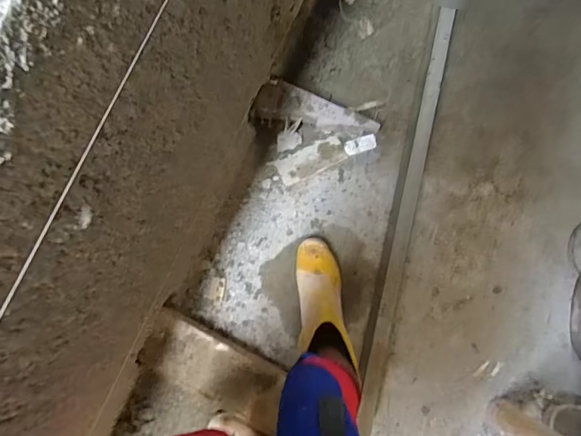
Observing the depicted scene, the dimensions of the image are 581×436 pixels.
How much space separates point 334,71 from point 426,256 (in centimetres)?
55.3

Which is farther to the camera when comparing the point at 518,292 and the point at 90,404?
the point at 518,292

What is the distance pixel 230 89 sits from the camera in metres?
0.76

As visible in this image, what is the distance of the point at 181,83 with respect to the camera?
0.56m

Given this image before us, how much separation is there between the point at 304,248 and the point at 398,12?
0.72m

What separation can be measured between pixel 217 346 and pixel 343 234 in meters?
0.42

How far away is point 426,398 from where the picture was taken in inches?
42.89

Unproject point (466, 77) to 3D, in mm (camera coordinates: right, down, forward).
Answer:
(483, -385, 1175)

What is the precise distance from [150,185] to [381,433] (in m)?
0.86

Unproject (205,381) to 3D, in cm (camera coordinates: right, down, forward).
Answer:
(-19.6, 37.6, 101.0)

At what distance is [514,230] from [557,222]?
117 millimetres

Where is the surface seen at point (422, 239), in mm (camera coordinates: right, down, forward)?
(350, 58, 1137)

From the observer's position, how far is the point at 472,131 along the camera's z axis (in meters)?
1.15

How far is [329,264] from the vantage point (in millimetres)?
1060

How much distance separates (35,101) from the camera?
0.33 meters

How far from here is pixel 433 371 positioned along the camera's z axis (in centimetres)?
109.2

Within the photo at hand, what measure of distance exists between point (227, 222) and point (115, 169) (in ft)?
2.09

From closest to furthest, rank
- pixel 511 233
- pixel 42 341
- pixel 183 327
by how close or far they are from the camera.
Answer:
pixel 42 341 → pixel 183 327 → pixel 511 233

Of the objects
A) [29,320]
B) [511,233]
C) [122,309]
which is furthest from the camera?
[511,233]

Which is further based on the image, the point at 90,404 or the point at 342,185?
the point at 342,185

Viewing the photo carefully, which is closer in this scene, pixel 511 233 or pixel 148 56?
pixel 148 56

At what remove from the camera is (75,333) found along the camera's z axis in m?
0.58

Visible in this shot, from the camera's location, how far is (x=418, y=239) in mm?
1140
